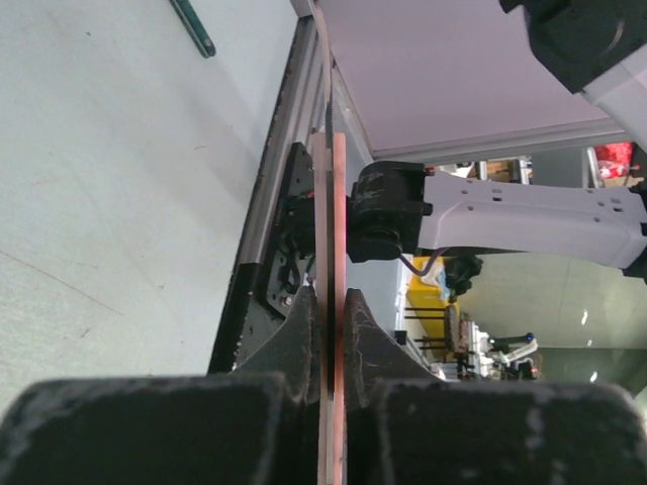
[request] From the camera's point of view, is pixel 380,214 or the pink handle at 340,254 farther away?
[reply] pixel 380,214
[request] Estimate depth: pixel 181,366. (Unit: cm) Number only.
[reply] 31.6
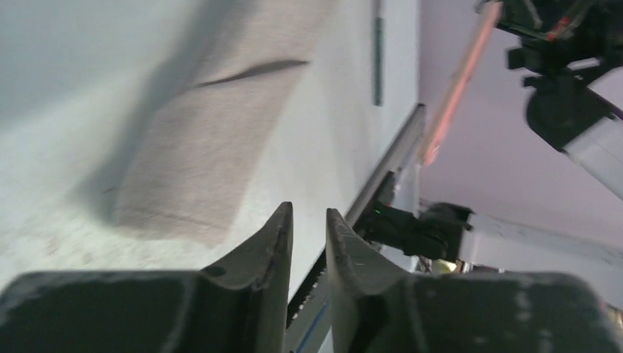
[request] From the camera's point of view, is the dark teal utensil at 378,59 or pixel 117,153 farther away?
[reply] dark teal utensil at 378,59
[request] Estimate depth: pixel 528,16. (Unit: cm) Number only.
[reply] 25.8
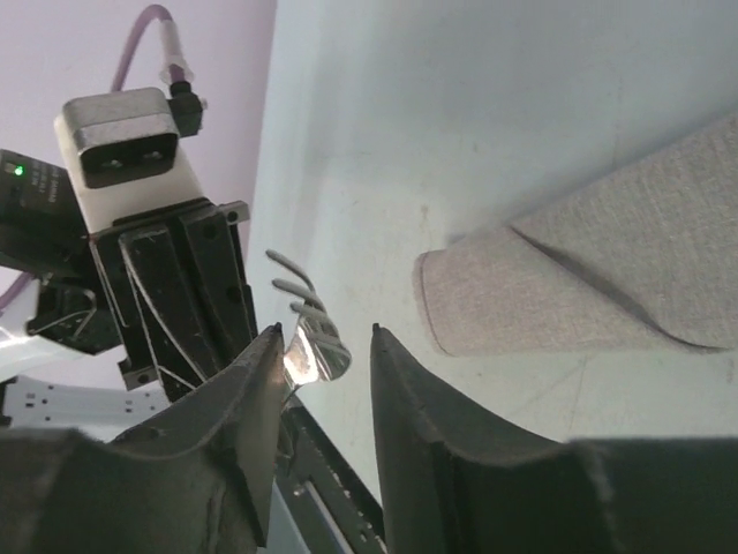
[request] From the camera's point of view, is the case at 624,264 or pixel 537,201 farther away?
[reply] pixel 537,201
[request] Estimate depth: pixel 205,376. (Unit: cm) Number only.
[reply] 23.0
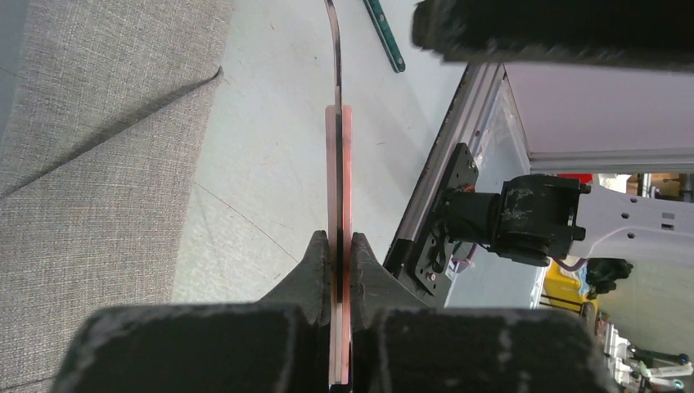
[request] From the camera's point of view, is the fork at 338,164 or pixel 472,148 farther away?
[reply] pixel 472,148
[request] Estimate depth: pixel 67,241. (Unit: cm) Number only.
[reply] 15.1
